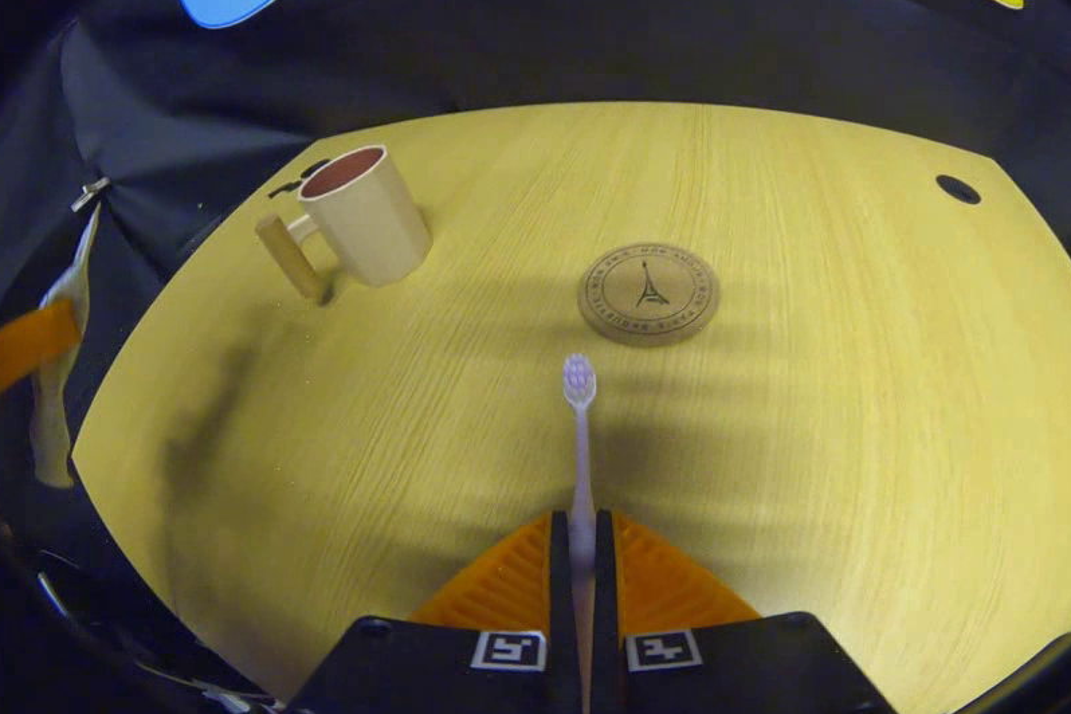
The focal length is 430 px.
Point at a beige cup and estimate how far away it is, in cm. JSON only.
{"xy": [356, 201], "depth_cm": 26.5}
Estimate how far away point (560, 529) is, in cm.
13.0
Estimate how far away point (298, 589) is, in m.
0.180
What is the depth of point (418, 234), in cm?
32.7
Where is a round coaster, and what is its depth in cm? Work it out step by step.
Position in the image: (648, 285)
Edge pixels: (579, 294), (718, 294)
Span in pixels = 718 - 579 = 139 px
Physical span ≈ 9.3 cm
Depth = focal length * physical span / span in pixels = 430 * 9.3 / 139 = 28.8 cm
